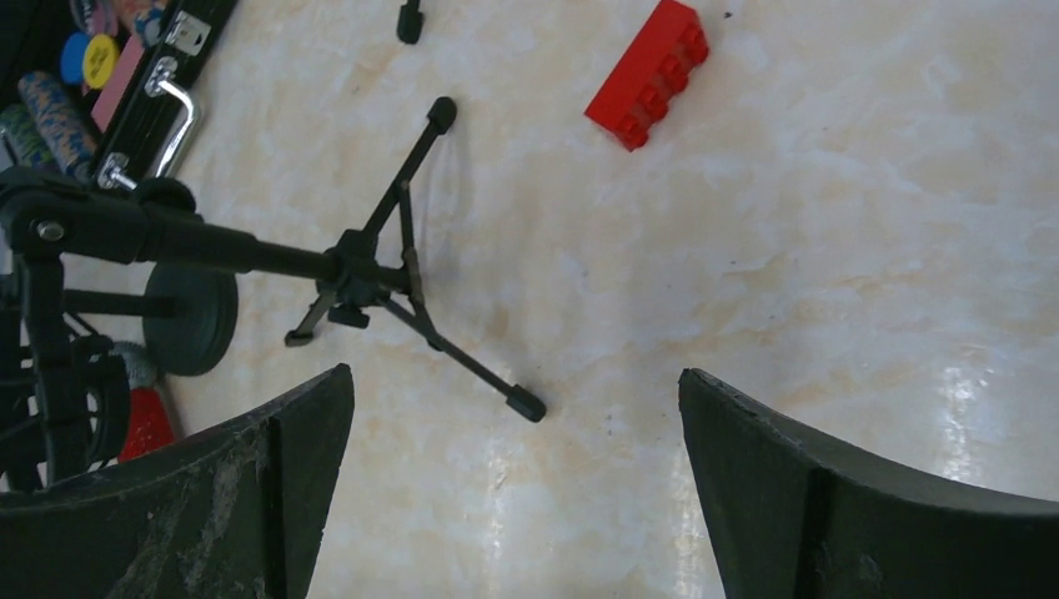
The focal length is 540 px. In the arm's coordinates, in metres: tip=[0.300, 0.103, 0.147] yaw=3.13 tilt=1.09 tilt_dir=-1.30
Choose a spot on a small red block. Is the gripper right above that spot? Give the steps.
Small red block: pixel (667, 50)
Where the gripper would land: (649, 381)
Gap right in the image ≈ 0.024 m
Gap up in the image ≈ 0.147 m
Image right, in the arm's axes = (cos(yaw), sin(yaw)) = (cos(3.13), sin(3.13)) = (-1.000, 0.012)
Image up, in the arm's axes = (-sin(yaw), cos(yaw)) = (-0.012, -1.000)
Move = gap right * image right + gap up * image up = 0.024 * (-1.000, 0.012) + 0.147 * (-0.012, -1.000) = (-0.026, -0.147) m
Target = tip + move = (0.300, 0.103) + (-0.026, -0.147) = (0.274, -0.044) m
Distance to move = sqrt((-0.026)^2 + (-0.147)^2) = 0.149 m
Lined up (within 0.02 m)? 0.149 >= 0.02, so no
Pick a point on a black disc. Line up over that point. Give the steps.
Black disc: pixel (189, 337)
Where the gripper would land: (649, 381)
Gap right in the image ≈ -0.355 m
Gap up in the image ≈ 0.033 m
Image right, in the arm's axes = (cos(yaw), sin(yaw)) = (cos(3.13), sin(3.13)) = (-1.000, 0.012)
Image up, in the arm's axes = (-sin(yaw), cos(yaw)) = (-0.012, -1.000)
Move = gap right * image right + gap up * image up = -0.355 * (-1.000, 0.012) + 0.033 * (-0.012, -1.000) = (0.355, -0.037) m
Target = tip + move = (0.300, 0.103) + (0.355, -0.037) = (0.655, 0.066) m
Distance to move = sqrt(0.355^2 + (-0.037)^2) = 0.357 m
Already lined up (within 0.02 m)? 0.357 >= 0.02, so no
